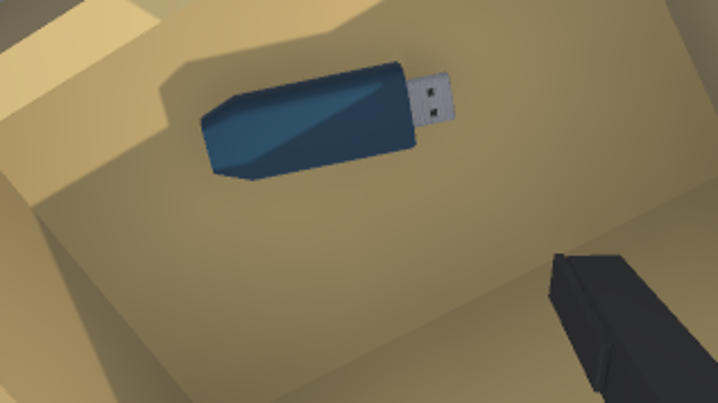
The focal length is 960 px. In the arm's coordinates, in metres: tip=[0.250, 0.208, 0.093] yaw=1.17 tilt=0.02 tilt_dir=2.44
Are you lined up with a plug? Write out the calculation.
Plug: at (322, 121)
Going straight down, the gripper lands at: (260, 139)
Gap right in the image ≈ 0.011 m
Gap up in the image ≈ 0.003 m
Image right, in the arm's axes = (cos(yaw), sin(yaw)) = (cos(1.17), sin(1.17)) = (0.390, 0.921)
Image up, in the arm's axes = (-sin(yaw), cos(yaw)) = (-0.921, 0.390)
Move = gap right × image right + gap up × image up = 0.011 × (0.390, 0.921) + 0.003 × (-0.921, 0.390) = (0.002, 0.011) m
New position = tip + move = (0.250, 0.208) + (0.002, 0.011) = (0.252, 0.219) m
Distance to move = √(0.002² + 0.011²) = 0.011 m
Lined up (within 0.02 m)? 0.011 < 0.02, so yes
